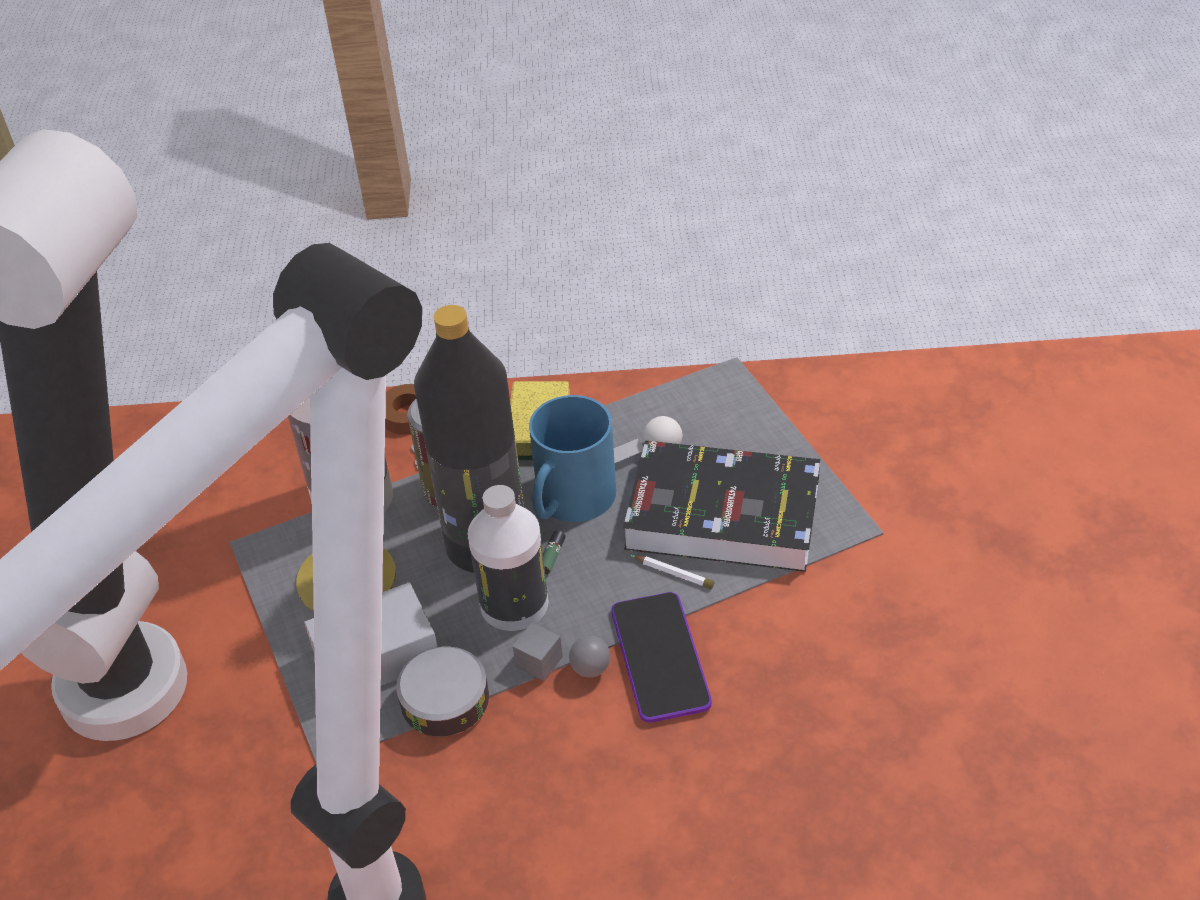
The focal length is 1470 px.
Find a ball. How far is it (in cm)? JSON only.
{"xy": [663, 430], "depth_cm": 159.7}
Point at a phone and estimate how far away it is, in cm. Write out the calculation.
Position in the image: (660, 657)
Edge pixels: (626, 666), (694, 647)
Size in the image = √((694 - 626)² + (666 - 647)²) = 71 px
Physical size ≈ 6.9 cm
Depth = focal length × physical size / size in the image = 1470 × 6.9 / 71 = 142.9 cm
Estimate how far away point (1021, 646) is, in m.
1.423
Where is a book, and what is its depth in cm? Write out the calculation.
Position in the image: (723, 505)
Edge pixels: (632, 493), (813, 515)
Size in the image = √((813 - 632)² + (515 - 493)²) = 182 px
Physical size ≈ 18.9 cm
Depth = focal length × physical size / size in the image = 1470 × 18.9 / 182 = 152.7 cm
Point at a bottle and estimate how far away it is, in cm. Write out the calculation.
Position in the image: (464, 427)
Edge pixels: (425, 445), (513, 428)
Size in the image = √((513 - 425)² + (445 - 428)²) = 90 px
Physical size ≈ 8.6 cm
Depth = focal length × physical size / size in the image = 1470 × 8.6 / 90 = 140.5 cm
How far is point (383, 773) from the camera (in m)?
1.359
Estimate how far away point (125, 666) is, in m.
1.373
